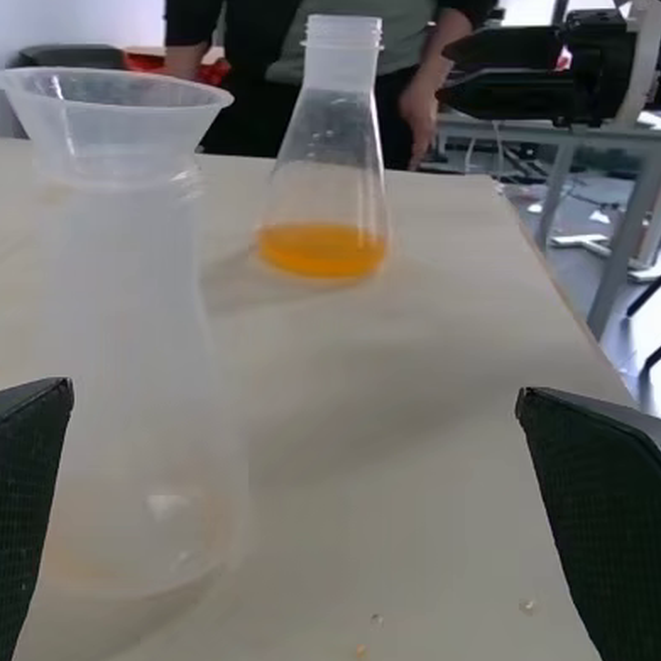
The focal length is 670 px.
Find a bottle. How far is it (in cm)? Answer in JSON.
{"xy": [325, 229], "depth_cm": 43.2}
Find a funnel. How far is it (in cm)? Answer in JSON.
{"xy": [103, 127], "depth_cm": 14.4}
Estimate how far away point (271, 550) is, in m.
0.226
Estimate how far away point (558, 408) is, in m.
0.093
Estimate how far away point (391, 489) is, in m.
0.258
